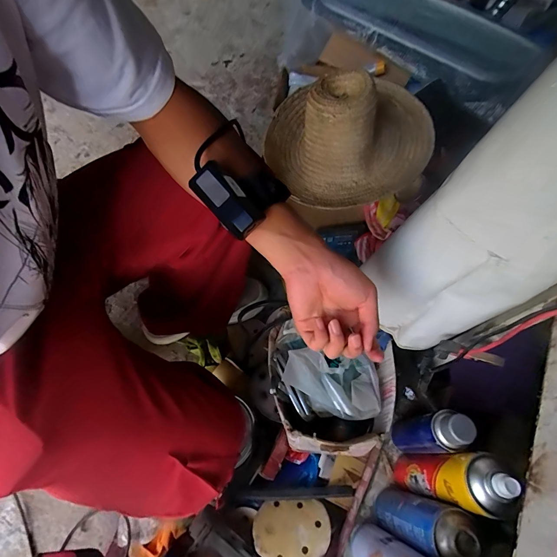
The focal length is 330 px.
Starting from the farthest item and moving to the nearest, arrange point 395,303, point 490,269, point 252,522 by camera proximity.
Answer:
1. point 252,522
2. point 395,303
3. point 490,269

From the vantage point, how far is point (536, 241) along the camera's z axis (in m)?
0.276

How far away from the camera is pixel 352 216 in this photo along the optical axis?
757 mm

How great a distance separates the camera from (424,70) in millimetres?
861

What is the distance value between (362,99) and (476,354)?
19.84 inches

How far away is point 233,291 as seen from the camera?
0.747 metres

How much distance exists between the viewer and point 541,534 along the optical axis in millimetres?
218

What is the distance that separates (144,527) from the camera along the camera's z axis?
539mm

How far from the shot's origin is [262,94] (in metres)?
1.265

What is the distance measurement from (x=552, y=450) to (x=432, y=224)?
0.210 metres

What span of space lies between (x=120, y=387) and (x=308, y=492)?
0.373m

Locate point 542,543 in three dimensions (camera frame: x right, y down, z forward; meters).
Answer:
(0.173, 0.173, 0.214)

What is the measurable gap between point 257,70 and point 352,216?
0.899 m

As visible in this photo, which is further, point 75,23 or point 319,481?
point 319,481

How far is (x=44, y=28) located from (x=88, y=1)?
0.035 m

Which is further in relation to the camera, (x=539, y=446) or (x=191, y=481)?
(x=191, y=481)

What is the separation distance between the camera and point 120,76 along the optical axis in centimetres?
27.0

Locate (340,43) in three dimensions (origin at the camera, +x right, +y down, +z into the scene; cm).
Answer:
(18.3, -69.6, 96.9)

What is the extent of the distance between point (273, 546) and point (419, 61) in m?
1.119

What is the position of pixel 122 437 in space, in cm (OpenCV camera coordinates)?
(-17.1, 17.5, 35.9)

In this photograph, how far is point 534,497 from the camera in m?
0.237

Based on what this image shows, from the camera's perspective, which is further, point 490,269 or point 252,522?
point 252,522

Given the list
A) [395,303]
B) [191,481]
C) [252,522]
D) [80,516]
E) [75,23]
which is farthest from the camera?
[80,516]
